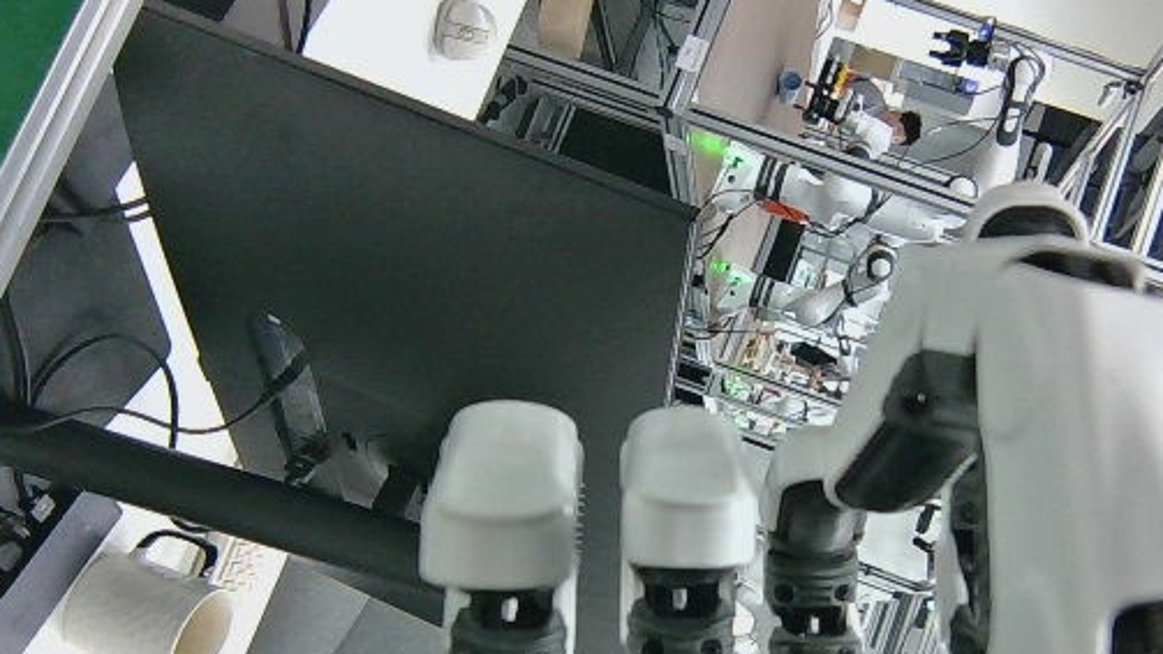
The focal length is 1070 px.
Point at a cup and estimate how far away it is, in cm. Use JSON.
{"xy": [151, 618], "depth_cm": 81.6}
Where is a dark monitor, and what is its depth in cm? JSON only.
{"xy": [445, 266], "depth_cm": 54.8}
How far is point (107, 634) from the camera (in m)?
0.815
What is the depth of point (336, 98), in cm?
49.9
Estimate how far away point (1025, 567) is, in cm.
12.5
